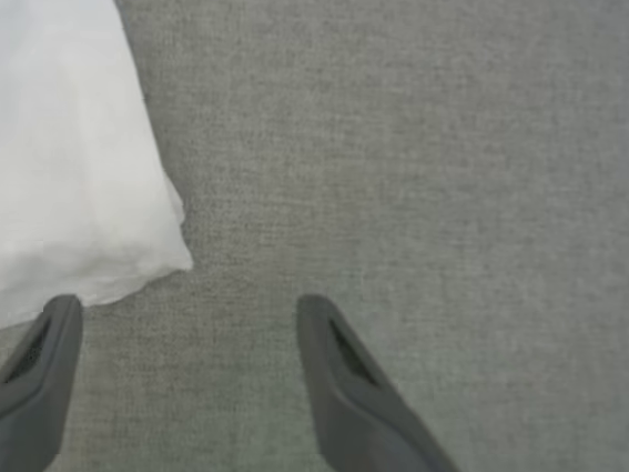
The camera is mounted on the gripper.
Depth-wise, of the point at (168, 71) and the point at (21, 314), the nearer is the point at (21, 314).
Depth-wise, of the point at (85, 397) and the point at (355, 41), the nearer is the point at (85, 397).
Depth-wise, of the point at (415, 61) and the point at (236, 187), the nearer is the point at (236, 187).
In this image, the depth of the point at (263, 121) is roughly 15.2cm.
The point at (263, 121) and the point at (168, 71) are 2.9cm apart.
